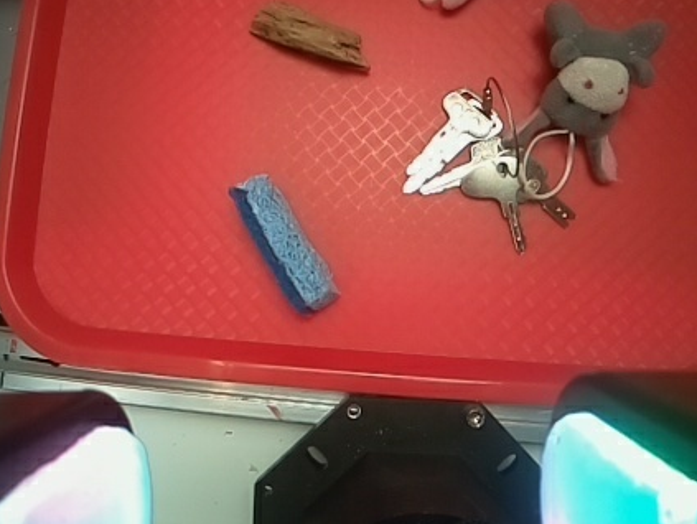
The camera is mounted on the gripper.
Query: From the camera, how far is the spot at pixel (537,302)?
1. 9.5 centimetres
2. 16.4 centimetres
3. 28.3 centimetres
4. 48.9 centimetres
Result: 3.
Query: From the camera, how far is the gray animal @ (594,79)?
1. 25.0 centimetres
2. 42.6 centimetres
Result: 1.
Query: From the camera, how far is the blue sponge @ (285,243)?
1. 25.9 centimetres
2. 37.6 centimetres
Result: 1.
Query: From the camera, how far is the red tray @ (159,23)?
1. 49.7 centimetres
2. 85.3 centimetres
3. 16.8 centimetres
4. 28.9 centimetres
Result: 4.
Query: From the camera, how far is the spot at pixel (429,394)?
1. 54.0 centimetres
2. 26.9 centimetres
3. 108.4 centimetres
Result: 2.
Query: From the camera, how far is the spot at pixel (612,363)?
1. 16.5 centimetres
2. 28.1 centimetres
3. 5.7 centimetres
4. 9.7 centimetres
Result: 2.
